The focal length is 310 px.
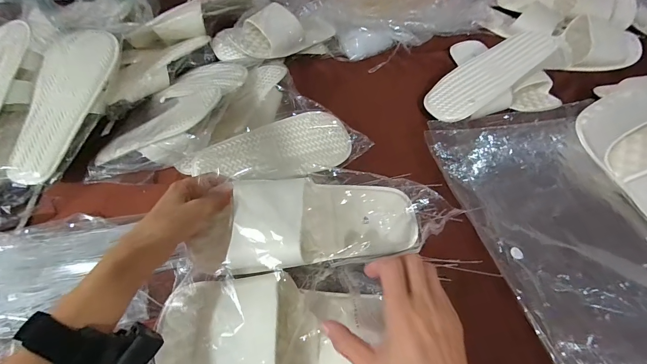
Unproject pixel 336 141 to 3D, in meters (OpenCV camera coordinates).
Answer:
(0.019, -0.060, 0.461)

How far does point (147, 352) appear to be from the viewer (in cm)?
28.9

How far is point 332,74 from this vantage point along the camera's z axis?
0.625 meters

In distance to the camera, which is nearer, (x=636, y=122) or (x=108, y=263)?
(x=108, y=263)

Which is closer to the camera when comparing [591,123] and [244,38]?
[591,123]

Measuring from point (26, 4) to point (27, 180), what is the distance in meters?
0.477

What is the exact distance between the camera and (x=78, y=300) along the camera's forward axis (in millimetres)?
238

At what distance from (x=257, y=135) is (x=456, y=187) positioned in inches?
11.20

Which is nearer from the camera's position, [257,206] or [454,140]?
[257,206]

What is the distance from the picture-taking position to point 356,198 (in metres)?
0.386

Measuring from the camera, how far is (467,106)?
493 millimetres

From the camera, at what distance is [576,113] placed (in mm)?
504

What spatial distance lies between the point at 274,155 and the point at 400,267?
23.7 cm

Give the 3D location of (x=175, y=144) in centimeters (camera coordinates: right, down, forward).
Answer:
(-18.9, -4.8, 39.3)

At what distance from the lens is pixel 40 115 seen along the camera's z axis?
475mm

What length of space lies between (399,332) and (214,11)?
25.37 inches

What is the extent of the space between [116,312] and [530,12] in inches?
35.35

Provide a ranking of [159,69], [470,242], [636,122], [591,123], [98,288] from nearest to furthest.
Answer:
[98,288] < [470,242] < [636,122] < [591,123] < [159,69]

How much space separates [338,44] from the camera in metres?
0.685

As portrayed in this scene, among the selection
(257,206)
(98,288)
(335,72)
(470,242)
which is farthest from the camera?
(335,72)

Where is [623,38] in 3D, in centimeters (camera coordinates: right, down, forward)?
(60.3, -28.8, 61.7)

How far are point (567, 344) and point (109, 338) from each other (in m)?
0.418

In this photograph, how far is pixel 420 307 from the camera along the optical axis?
0.251m
